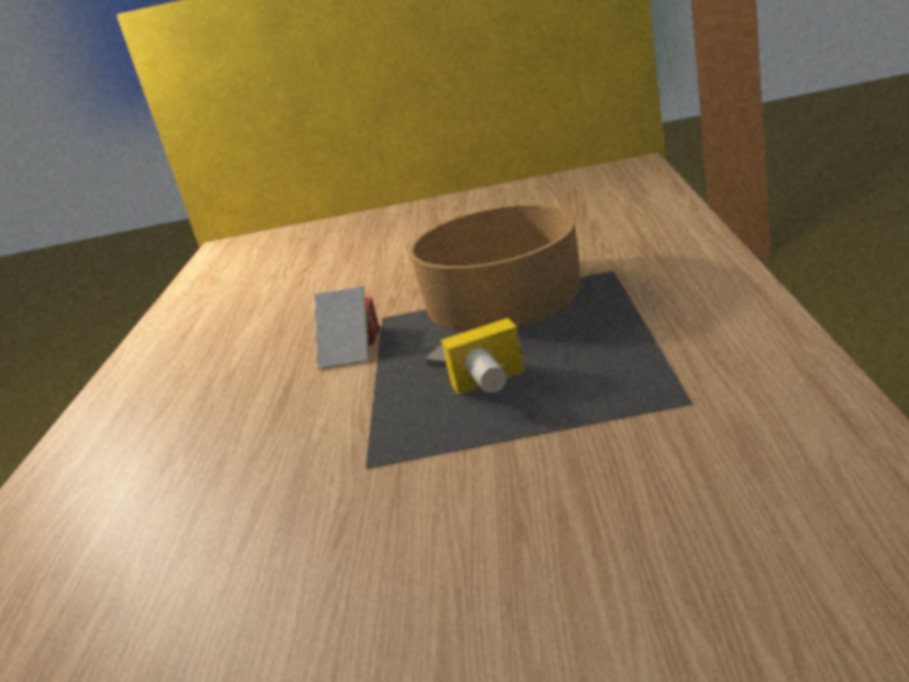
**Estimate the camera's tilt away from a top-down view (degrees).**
64°

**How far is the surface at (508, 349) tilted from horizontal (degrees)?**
90°

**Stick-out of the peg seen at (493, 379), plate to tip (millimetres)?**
41 mm

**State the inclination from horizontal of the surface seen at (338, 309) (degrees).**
46°

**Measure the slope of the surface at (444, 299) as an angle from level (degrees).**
86°

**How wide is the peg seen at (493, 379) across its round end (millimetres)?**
24 mm

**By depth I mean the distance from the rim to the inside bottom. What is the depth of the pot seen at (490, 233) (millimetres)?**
74 mm

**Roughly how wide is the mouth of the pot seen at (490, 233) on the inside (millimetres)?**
177 mm

